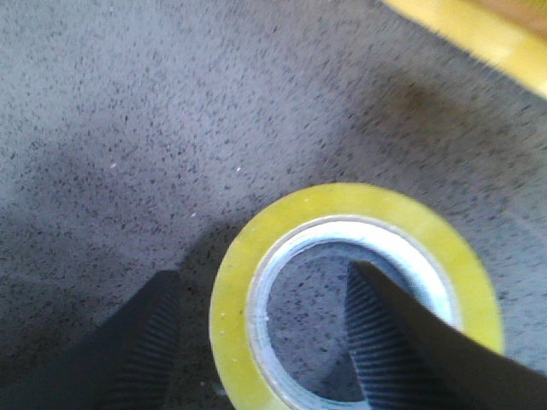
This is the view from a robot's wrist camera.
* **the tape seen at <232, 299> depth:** 18.4 cm.
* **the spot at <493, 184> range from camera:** 22.9 cm.
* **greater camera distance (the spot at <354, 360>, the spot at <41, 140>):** The spot at <41, 140>.
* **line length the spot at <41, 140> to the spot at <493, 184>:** 27.4 cm.
